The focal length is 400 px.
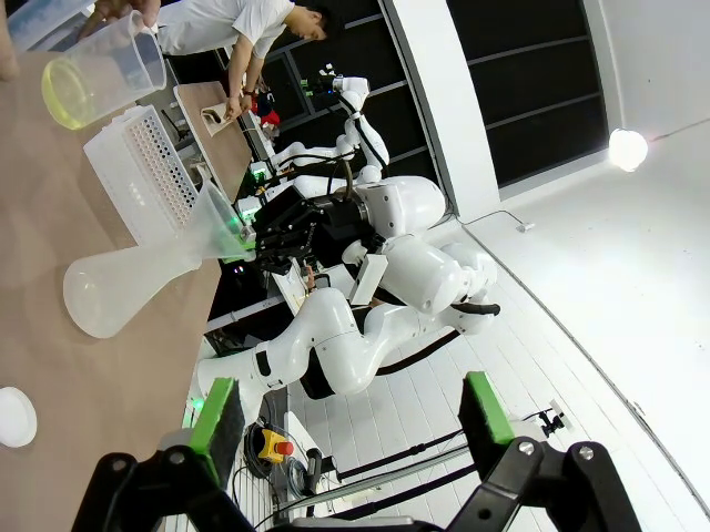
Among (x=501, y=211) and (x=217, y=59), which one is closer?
(x=217, y=59)

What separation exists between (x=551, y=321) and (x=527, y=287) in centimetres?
53.7

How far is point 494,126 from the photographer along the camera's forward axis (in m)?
4.777

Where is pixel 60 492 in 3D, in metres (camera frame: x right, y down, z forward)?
(-0.269, 0.202, 0.255)

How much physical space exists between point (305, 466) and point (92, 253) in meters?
0.937

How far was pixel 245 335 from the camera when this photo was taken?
8.847 feet

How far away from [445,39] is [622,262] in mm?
3152

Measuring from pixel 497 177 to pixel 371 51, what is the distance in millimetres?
2381

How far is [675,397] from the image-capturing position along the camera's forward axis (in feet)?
7.065

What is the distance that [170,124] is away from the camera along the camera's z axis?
133.19 inches

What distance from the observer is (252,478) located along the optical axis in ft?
3.021

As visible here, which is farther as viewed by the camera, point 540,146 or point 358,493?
point 540,146

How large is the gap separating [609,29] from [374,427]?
5.674 metres

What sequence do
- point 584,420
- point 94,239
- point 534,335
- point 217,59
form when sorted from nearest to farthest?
point 94,239, point 584,420, point 534,335, point 217,59

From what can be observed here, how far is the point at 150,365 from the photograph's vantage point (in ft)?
1.673

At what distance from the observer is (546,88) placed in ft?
15.115

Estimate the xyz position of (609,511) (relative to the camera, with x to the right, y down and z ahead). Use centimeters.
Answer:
(6.1, 5.7, 6.9)

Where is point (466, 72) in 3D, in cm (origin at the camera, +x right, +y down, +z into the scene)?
(135.1, -240.4, 428.2)

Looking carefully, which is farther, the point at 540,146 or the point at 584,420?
the point at 540,146

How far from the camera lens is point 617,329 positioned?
2.883 m

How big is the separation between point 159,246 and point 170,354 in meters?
0.249

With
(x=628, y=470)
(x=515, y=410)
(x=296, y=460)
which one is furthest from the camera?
(x=515, y=410)

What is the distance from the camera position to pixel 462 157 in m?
4.799
